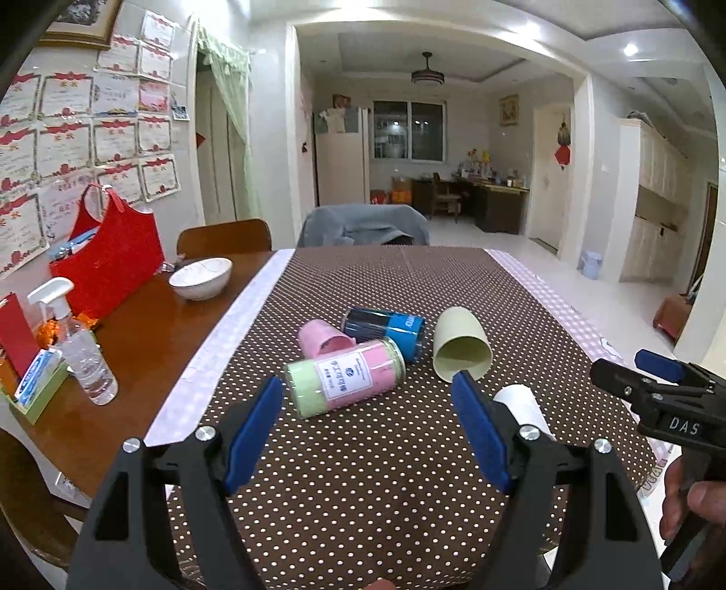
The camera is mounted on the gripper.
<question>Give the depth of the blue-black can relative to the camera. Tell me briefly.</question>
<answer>It's about 37cm away.</answer>
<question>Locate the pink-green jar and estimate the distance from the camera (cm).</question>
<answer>(345,379), 30cm</answer>
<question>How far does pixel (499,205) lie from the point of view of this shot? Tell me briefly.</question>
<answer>Looks like 351cm.</answer>
